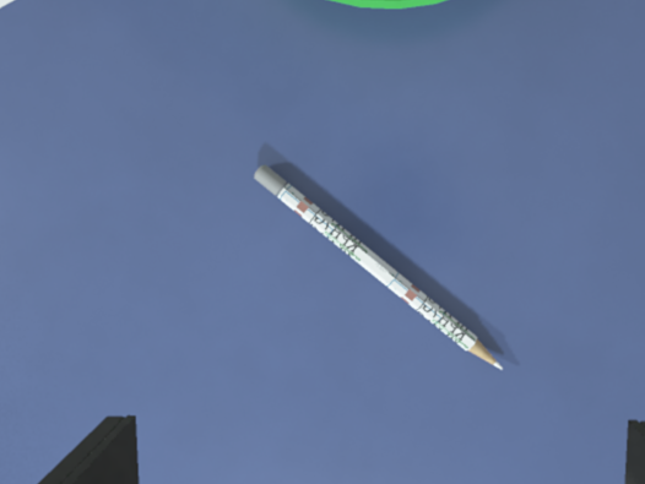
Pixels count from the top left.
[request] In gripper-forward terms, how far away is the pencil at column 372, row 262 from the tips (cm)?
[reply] Looking down the gripper's axis, the fingertips are behind the pencil at column 372, row 262 by 17.0 cm.
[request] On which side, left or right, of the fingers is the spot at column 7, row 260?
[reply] The spot at column 7, row 260 is positioned to the gripper's left.
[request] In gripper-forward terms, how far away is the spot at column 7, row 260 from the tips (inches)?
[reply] The axial distance from the jaws to the spot at column 7, row 260 is 7.3 in.
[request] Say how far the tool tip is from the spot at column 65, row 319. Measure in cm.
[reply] The spot at column 65, row 319 lies roughly 23.8 cm from the fingertips.
